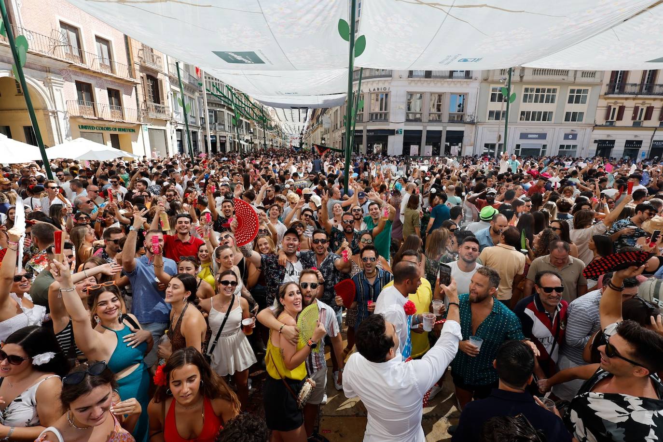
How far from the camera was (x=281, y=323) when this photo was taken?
261 cm

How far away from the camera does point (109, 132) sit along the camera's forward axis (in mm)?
22500

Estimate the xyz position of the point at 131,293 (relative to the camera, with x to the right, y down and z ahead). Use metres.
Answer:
(-2.39, 0.87, 3.70)

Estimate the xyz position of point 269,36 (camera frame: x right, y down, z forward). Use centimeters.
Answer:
(-95, -284, 476)

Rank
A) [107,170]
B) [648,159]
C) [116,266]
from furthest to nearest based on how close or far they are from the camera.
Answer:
[648,159]
[107,170]
[116,266]

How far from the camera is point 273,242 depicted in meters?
4.80

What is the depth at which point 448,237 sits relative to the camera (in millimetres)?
4348

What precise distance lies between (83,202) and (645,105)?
172 feet

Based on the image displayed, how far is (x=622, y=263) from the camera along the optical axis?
2268 millimetres

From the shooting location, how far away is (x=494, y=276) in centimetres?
278

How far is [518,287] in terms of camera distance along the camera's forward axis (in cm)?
396

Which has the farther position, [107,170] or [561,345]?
[107,170]

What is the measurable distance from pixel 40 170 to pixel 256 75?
31.9 ft

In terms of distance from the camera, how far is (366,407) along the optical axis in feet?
6.73

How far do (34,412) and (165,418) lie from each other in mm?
868

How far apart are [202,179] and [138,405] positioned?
10.5 meters

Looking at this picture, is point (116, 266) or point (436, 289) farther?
point (436, 289)

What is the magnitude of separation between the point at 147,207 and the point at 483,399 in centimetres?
649

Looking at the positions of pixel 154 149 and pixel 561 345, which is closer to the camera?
pixel 561 345

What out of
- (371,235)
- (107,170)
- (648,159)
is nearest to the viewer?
(371,235)

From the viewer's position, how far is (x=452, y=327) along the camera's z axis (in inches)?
88.5

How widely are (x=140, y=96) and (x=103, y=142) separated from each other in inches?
214

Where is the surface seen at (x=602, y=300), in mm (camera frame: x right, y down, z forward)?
(2155, 629, 2459)
